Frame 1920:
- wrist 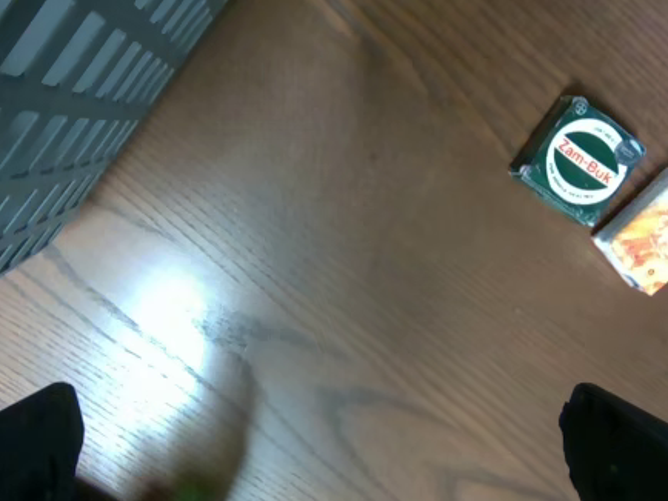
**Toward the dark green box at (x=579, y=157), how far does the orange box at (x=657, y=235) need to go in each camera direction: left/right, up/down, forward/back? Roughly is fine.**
left by 6 cm, then up by 5 cm, then back by 0 cm

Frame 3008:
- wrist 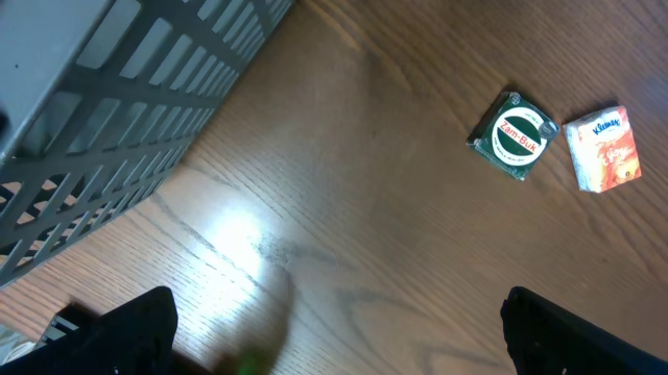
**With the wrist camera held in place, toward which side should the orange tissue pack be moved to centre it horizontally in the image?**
left

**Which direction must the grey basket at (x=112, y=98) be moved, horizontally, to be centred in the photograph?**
right

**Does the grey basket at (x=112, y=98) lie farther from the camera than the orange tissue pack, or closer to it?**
closer

